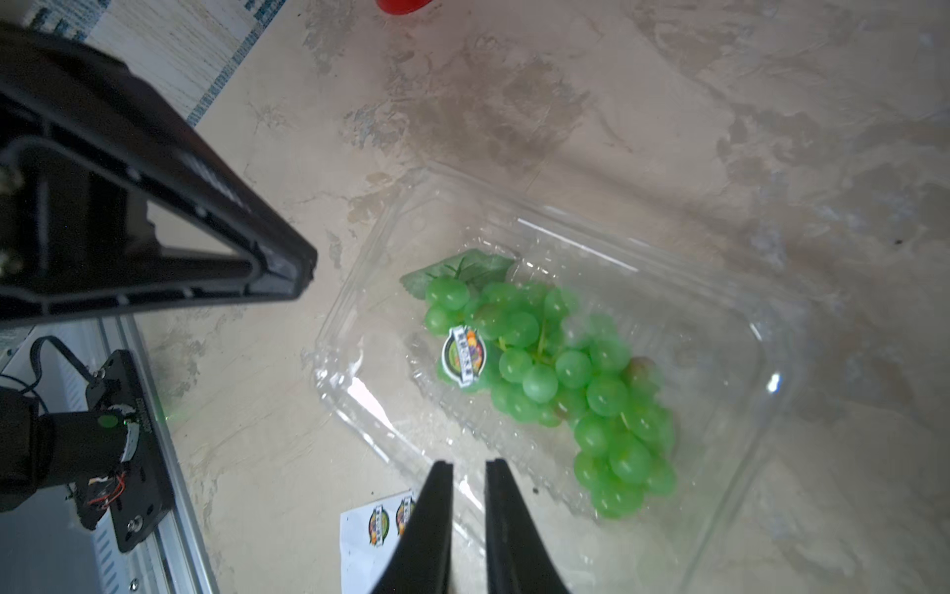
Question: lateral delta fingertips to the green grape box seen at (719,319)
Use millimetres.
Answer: 144 mm to the right.

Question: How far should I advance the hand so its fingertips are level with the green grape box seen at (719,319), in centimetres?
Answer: 10.6 cm.

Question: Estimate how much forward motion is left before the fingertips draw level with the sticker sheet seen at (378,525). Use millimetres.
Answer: 85 mm.

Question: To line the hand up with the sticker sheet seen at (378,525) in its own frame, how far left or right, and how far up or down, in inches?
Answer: 2.7 in to the left, 6.4 in down.

